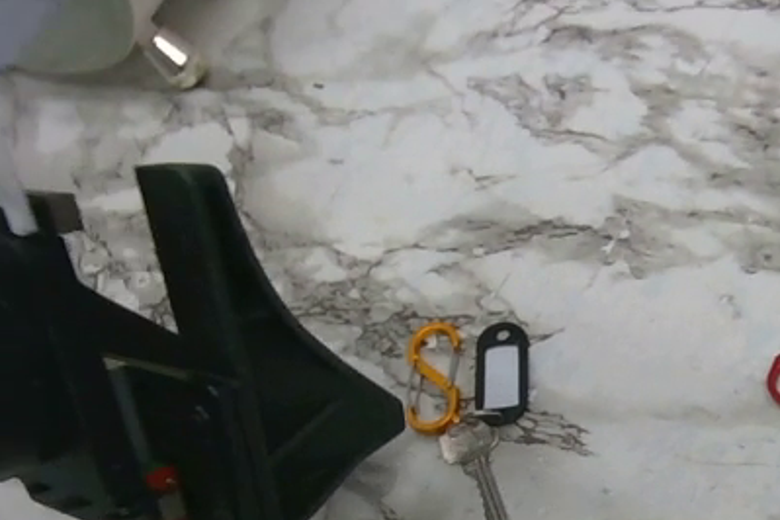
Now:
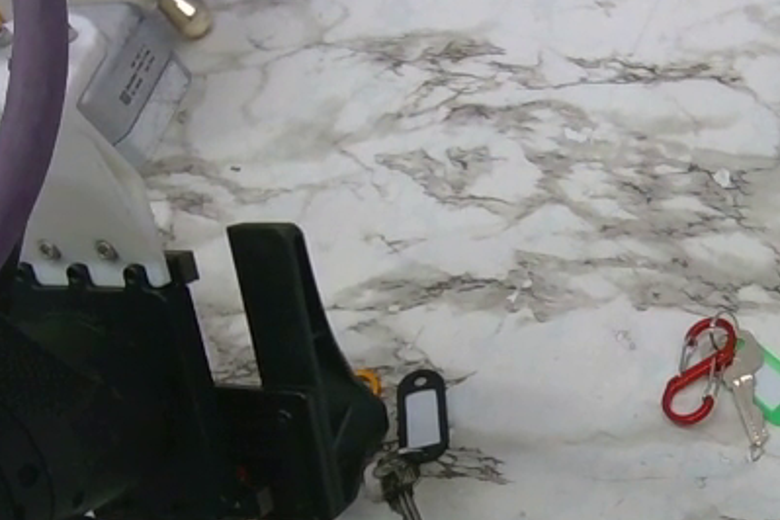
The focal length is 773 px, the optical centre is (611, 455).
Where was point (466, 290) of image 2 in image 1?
[557, 236]
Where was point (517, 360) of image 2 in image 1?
[608, 319]
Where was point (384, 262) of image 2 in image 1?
[470, 200]
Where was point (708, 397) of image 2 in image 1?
out of view
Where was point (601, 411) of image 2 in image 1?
[697, 384]
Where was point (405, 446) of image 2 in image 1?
[481, 407]
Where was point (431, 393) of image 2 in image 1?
[513, 350]
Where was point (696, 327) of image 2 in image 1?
out of view
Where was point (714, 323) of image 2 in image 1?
out of view
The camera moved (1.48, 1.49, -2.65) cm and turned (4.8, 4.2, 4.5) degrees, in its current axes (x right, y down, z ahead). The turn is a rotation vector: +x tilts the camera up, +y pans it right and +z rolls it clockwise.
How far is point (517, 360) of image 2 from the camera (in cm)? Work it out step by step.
In image 1: (608, 319)
Lens distortion: small
Corrected for the turn = (608, 319) rotated by (-4.8, -4.2, -4.5) degrees = (544, 387)
Shift in x = 544 − 517 = 27 px
Pixels from centre = 544 − 611 = -67 px
Depth = (focal length × move right − pixels from centre × move ahead) / shift = (773 × 1.48 − (-67) × (-2.65)) / 27 = (1144.04 − 177.55) / 27 = 966.49 / 27 = 35.8 cm
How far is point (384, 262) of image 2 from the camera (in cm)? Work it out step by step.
In image 1: (470, 200)
Lens distortion: small
Corrected for the turn = (470, 200) rotated by (-4.8, -4.2, -4.5) degrees = (398, 280)
Shift in y = 280 − 262 = 18 px
Pixels from centre = 280 − 455 = -175 px
Depth = (focal length × move down − pixels from centre × move ahead) / shift = (773 × 1.49 − (-175) × (-2.65)) / 18 = (1151.77 − 463.75) / 18 = 688.02 / 18 = 38.2 cm
